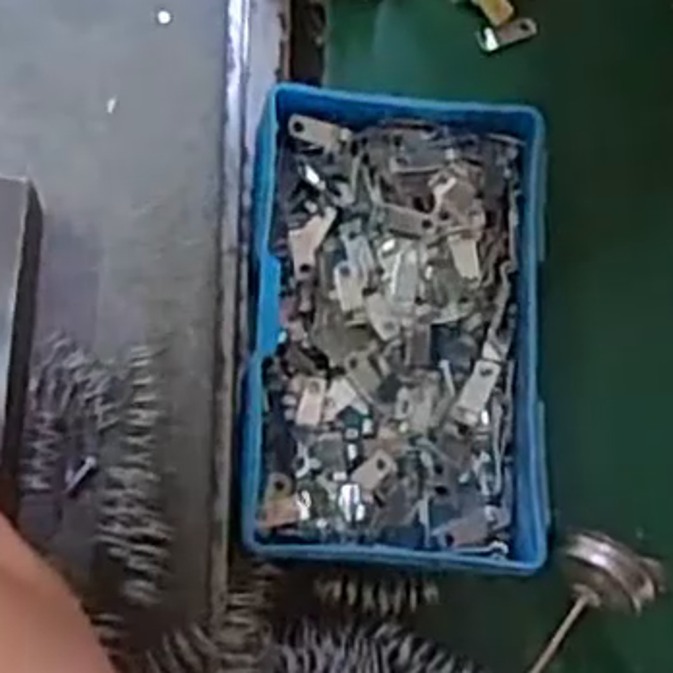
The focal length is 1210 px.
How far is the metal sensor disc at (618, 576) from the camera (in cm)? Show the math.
Opposite edges: (559, 548), (656, 598)
Real span ≈ 2.6 cm
Span in pixels = √((656 − 559)² + (598 − 548)²) = 109 px
Distance from the camera = focal length × real span ÷ span in pixels = 1210 × 2.6 ÷ 109 = 28.9 cm
